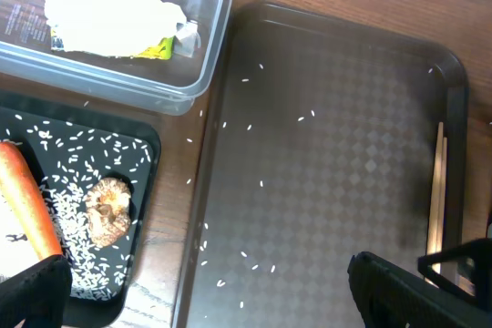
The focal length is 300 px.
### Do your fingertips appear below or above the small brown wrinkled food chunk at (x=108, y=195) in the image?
below

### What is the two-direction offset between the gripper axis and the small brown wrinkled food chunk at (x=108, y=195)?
left: 0.097 m and down: 0.079 m

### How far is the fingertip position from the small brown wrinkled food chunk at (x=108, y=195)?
0.211 m

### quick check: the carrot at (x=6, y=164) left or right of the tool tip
left

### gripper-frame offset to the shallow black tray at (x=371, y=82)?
right: 0.189 m, up: 0.006 m and forward: 0.284 m

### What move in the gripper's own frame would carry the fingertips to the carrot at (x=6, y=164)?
left: 0.185 m, down: 0.045 m and forward: 0.167 m

